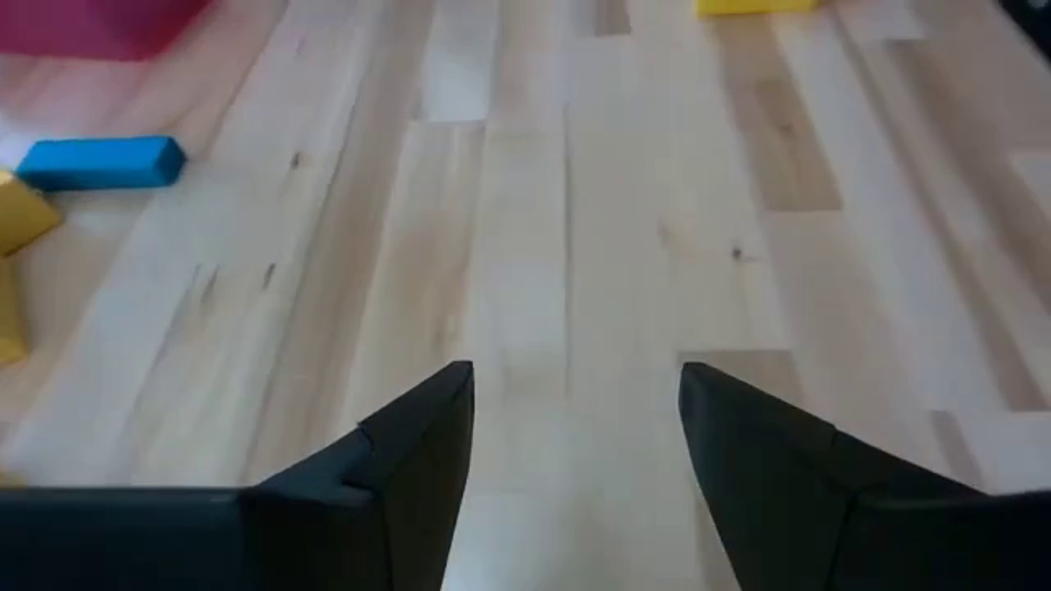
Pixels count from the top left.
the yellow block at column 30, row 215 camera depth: 259 millimeters
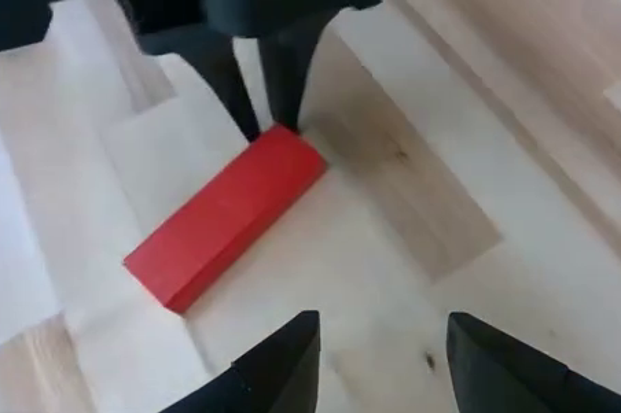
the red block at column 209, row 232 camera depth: 179 millimeters
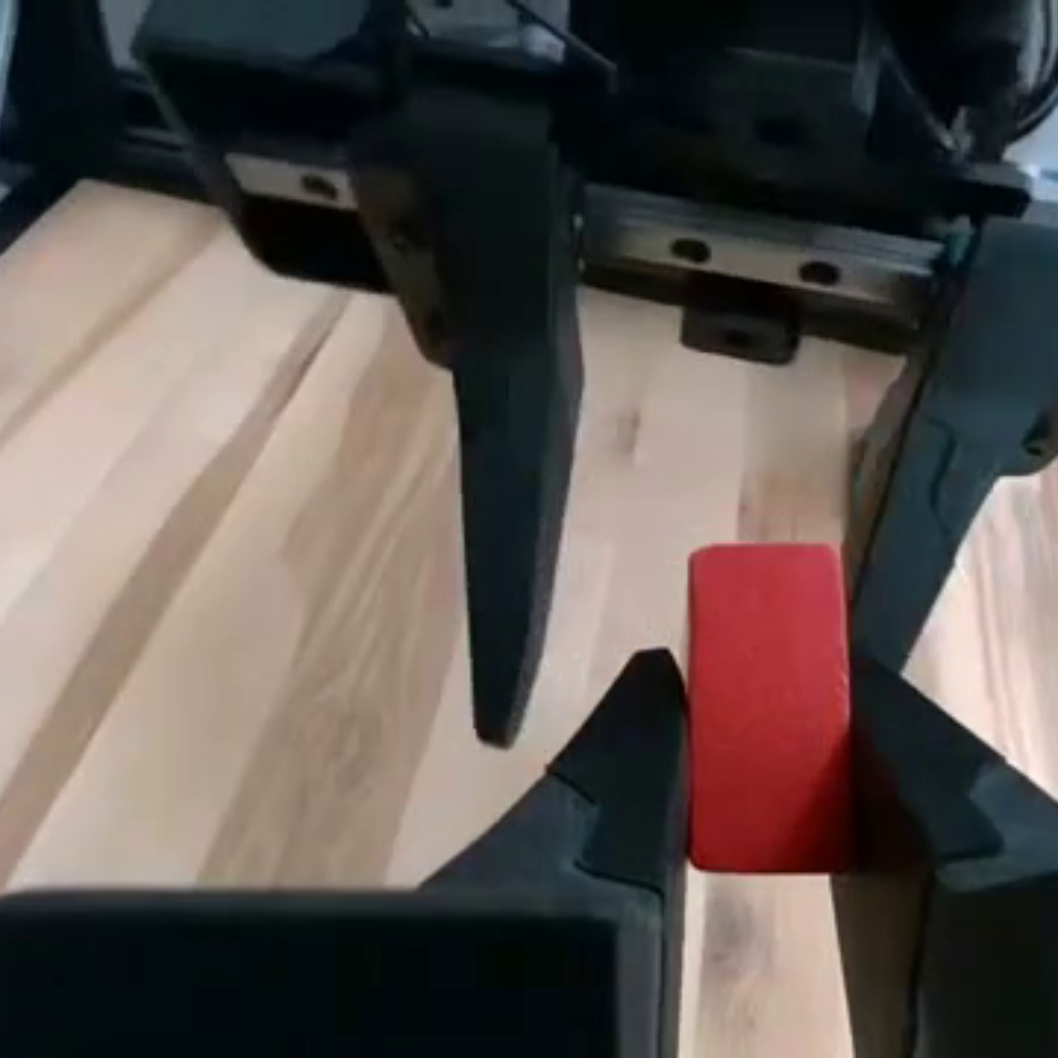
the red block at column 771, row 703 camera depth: 86 millimeters
